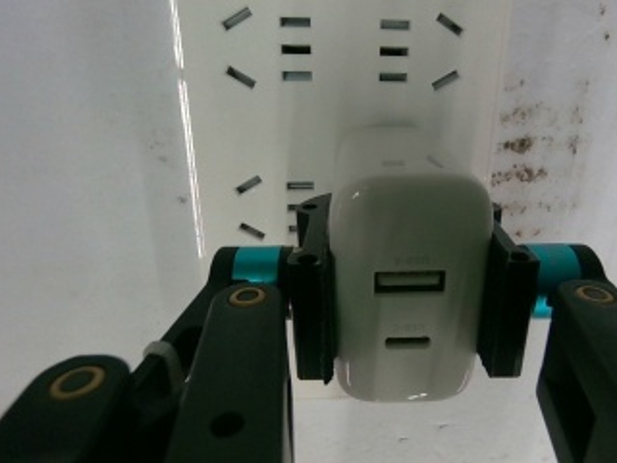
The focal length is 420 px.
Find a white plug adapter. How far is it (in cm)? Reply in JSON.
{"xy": [409, 213], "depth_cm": 8.0}
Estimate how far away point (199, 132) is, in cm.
11.3
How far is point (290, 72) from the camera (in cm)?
10.9
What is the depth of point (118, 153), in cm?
13.8
